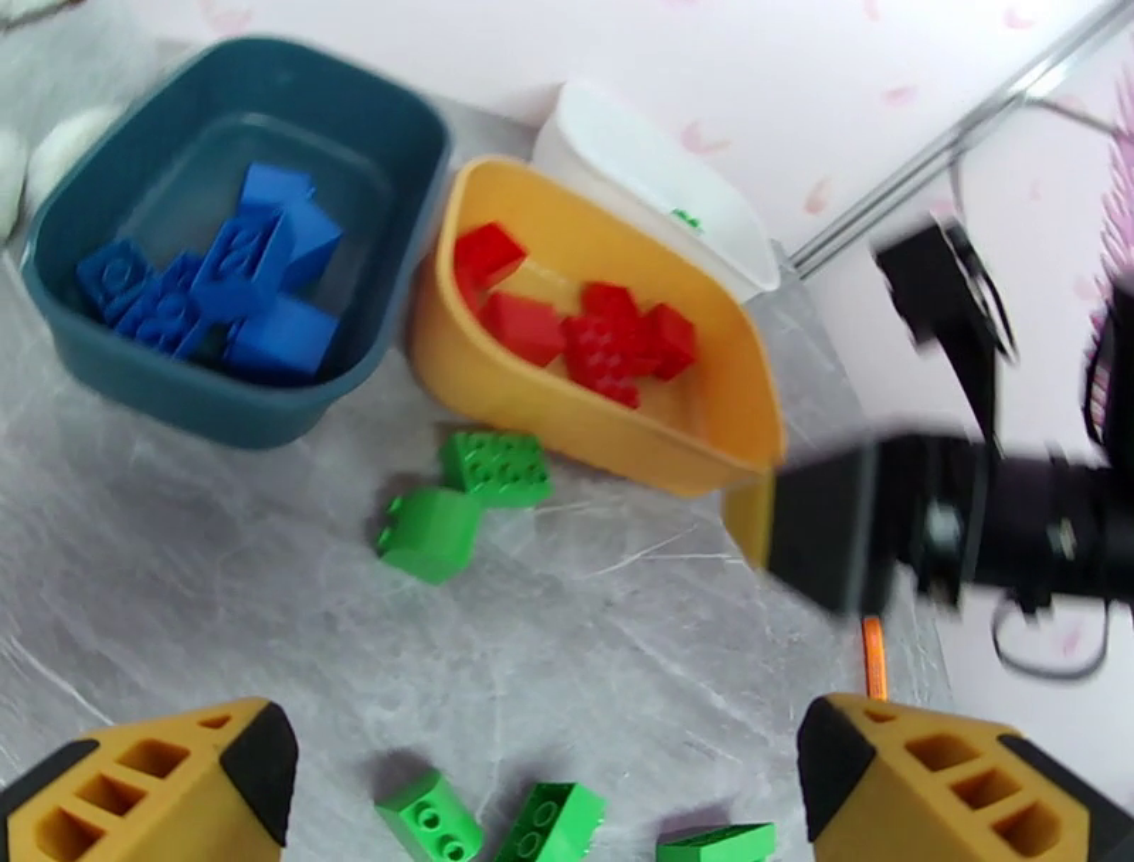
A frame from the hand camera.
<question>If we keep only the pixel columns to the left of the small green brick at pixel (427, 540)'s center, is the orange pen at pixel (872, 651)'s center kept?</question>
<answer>no</answer>
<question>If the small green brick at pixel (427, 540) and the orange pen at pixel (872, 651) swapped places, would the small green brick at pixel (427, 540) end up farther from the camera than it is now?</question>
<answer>yes</answer>
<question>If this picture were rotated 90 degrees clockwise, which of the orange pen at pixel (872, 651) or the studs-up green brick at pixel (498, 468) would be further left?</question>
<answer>the orange pen</answer>
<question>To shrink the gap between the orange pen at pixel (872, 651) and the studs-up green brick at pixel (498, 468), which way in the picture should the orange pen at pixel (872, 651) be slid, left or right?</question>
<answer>left</answer>
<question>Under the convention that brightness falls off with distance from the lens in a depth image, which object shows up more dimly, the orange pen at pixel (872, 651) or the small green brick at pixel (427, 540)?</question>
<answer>the orange pen</answer>
